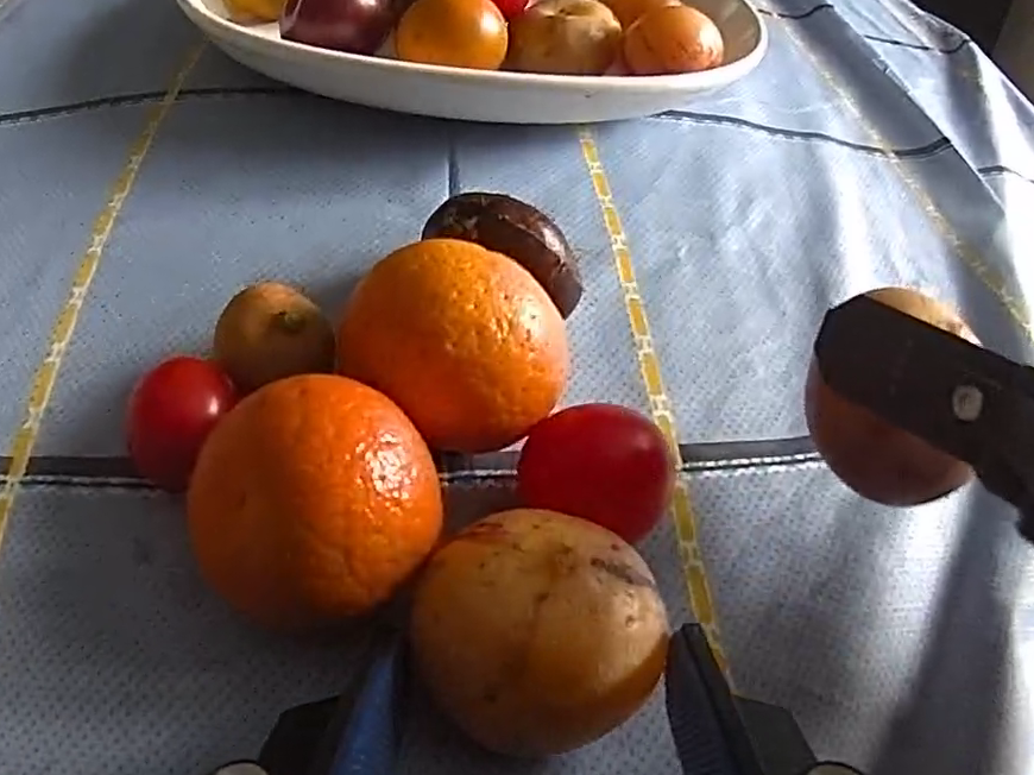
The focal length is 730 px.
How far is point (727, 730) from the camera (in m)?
0.087
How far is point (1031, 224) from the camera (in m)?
0.288
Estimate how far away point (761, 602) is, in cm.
15.4
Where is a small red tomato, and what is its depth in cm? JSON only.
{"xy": [178, 420], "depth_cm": 13.1}
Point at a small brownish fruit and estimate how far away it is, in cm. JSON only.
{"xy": [273, 334], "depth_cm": 14.4}
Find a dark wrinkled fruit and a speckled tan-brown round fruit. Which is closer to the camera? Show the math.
Dark wrinkled fruit: at (510, 239), depth ≈ 15.9 cm
Speckled tan-brown round fruit: at (541, 632), depth ≈ 10.7 cm
Comparison: 10.7 < 15.9
Closer: speckled tan-brown round fruit
